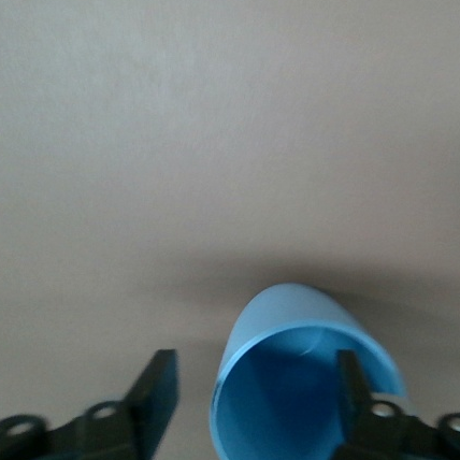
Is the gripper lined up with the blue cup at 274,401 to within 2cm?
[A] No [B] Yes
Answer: [A]
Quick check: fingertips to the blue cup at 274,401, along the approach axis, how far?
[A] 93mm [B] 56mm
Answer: [B]
